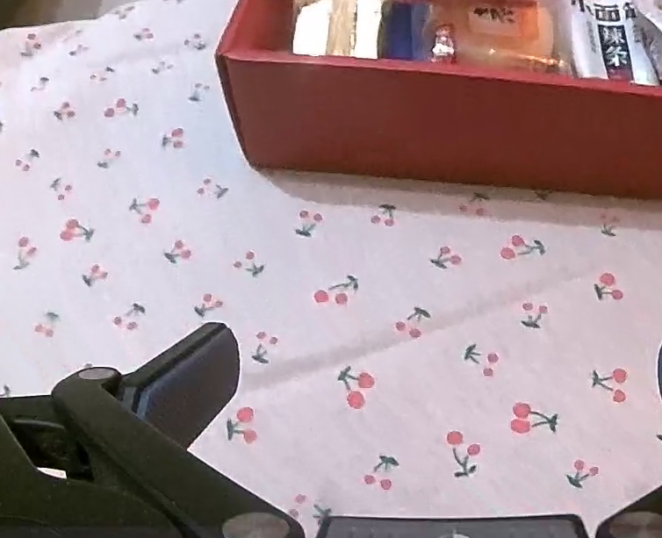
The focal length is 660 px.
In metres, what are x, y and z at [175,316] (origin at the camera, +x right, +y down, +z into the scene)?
(-0.064, 0.020, 0.264)

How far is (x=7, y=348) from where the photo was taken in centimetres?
26.1

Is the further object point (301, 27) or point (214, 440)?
point (301, 27)

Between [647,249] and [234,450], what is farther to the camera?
[647,249]

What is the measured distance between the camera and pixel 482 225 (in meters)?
0.274

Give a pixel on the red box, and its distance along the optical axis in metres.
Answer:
(525, 138), 0.251 metres

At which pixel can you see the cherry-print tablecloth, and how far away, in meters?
[121, 208], 0.294 meters

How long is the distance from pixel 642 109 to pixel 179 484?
219 mm

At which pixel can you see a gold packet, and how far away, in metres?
(336, 13), 0.278 metres

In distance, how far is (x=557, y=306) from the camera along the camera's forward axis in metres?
0.252

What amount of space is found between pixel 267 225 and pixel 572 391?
0.470 feet

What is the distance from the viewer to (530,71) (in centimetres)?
24.8

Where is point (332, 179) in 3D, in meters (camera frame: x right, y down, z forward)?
(0.000, -0.040, 0.293)

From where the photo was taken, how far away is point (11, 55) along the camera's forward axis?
1.143 ft

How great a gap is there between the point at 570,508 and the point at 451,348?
0.249 ft

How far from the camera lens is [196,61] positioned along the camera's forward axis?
341 mm

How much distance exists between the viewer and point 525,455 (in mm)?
224

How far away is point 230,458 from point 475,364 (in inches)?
3.87

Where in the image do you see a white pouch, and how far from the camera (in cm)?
[608, 24], 28.5 cm

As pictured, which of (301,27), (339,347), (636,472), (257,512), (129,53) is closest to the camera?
(257,512)

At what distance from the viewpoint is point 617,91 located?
219 millimetres
